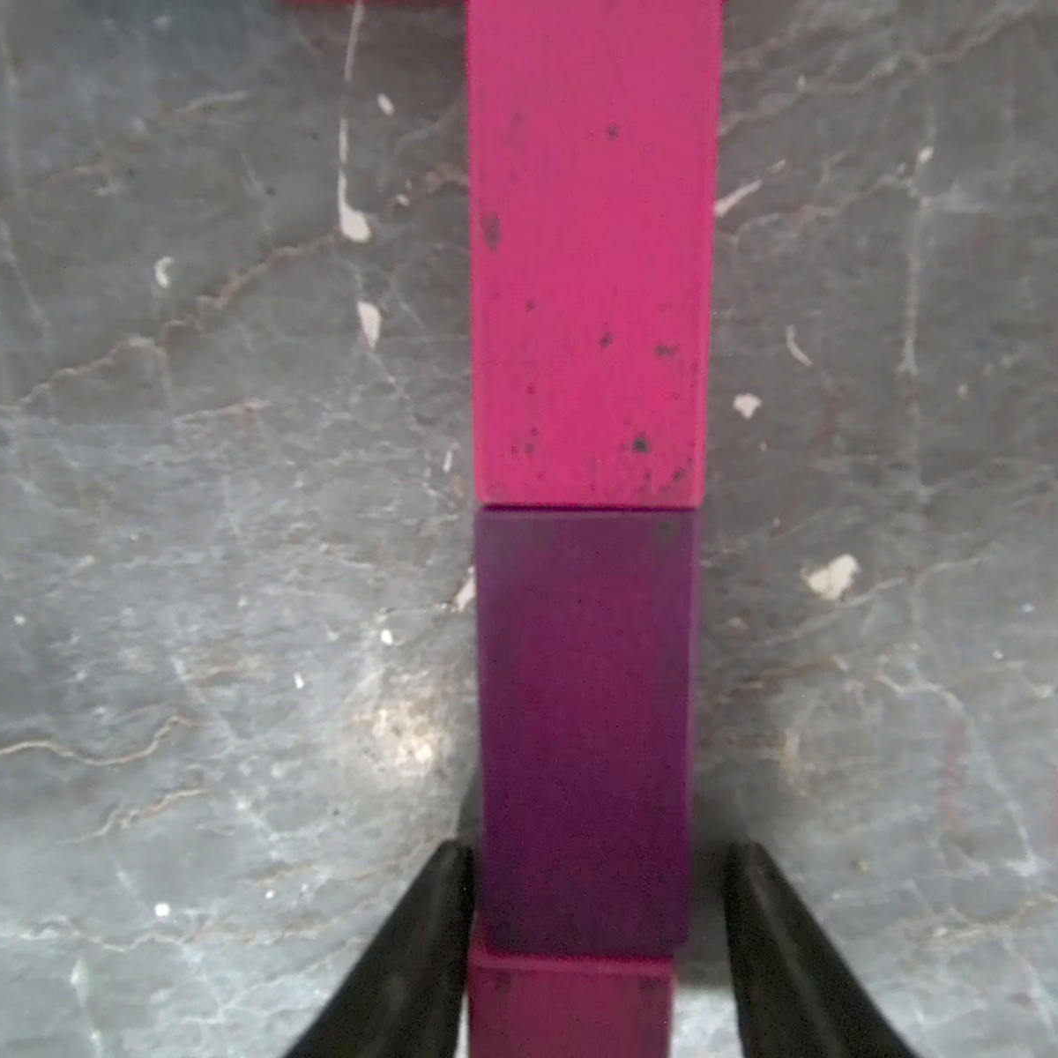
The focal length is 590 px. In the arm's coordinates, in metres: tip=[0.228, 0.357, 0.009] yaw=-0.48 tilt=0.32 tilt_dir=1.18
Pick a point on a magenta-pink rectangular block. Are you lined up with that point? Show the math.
Magenta-pink rectangular block: at (588, 256)
Spot straight below the gripper: (610, 868)
Offset right in the image ≈ -0.002 m
Offset up in the image ≈ 0.082 m
Image right, in the arm's axes = (cos(yaw), sin(yaw)) = (cos(-0.48), sin(-0.48)) = (0.887, -0.462)
Image up, in the arm's axes = (-sin(yaw), cos(yaw)) = (0.462, 0.887)
Move = offset right * image right + offset up * image up = -0.002 * (0.887, -0.462) + 0.082 * (0.462, 0.887) = (0.036, 0.074) m
Target = tip + move = (0.228, 0.357) + (0.036, 0.074) = (0.264, 0.431) m
Length of the move = sqrt(0.036^2 + 0.074^2) = 0.082 m
Lined up (within 0.02 m)? 0.082 >= 0.02, so no
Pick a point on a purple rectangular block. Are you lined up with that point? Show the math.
Purple rectangular block: at (584, 733)
Spot straight below the gripper: (610, 868)
Offset right in the image ≈ -0.003 m
Offset up in the image ≈ 0.028 m
Image right, in the arm's axes = (cos(yaw), sin(yaw)) = (cos(-0.48), sin(-0.48)) = (0.887, -0.462)
Image up, in the arm's axes = (-sin(yaw), cos(yaw)) = (0.462, 0.887)
Move = offset right * image right + offset up * image up = -0.003 * (0.887, -0.462) + 0.028 * (0.462, 0.887) = (0.010, 0.026) m
Target = tip + move = (0.228, 0.357) + (0.010, 0.026) = (0.238, 0.383) m
Length of the move = sqrt(0.010^2 + 0.026^2) = 0.028 m
Lined up (within 0.02 m)? 0.028 >= 0.02, so no
